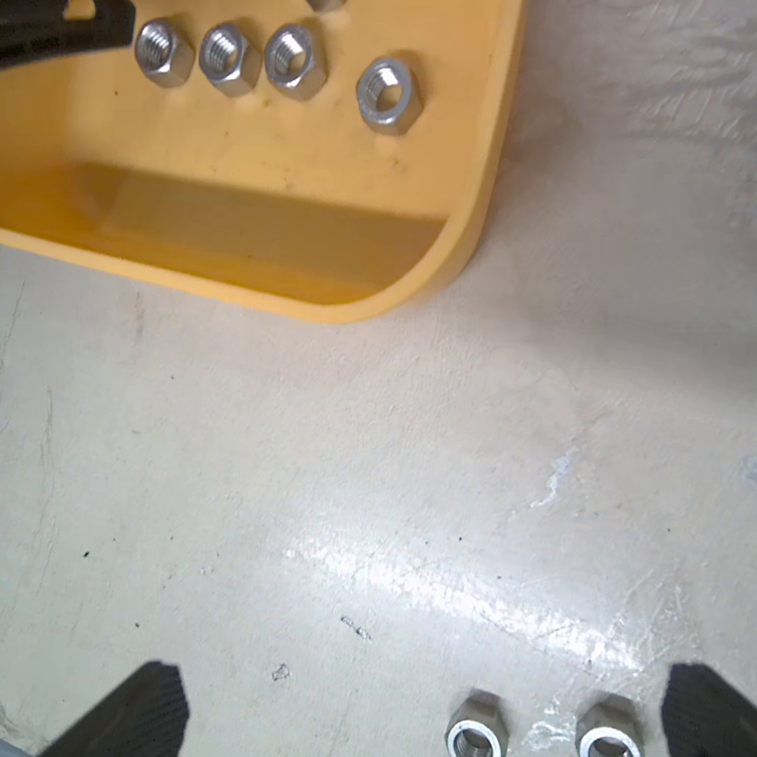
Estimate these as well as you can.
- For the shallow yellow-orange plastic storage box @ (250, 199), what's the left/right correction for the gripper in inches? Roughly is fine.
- It's 3 inches left.
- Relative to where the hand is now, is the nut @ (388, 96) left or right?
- My answer: left.
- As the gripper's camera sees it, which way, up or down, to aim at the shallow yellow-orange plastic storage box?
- Nudge it up.
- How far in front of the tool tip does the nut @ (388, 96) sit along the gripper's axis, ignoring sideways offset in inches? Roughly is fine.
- About 8 inches.
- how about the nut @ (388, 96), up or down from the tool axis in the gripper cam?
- Up, as the camera sees it.
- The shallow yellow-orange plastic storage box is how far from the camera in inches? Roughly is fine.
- Roughly 10 inches.
